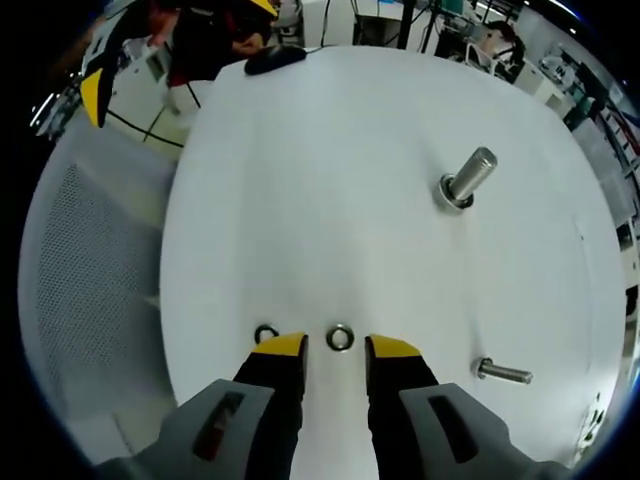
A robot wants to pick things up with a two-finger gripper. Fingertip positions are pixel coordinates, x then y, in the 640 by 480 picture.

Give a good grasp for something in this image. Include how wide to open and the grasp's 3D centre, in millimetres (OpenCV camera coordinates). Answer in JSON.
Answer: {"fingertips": [[449, 161], [486, 199]], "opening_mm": 42, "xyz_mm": [108, -51, 132]}

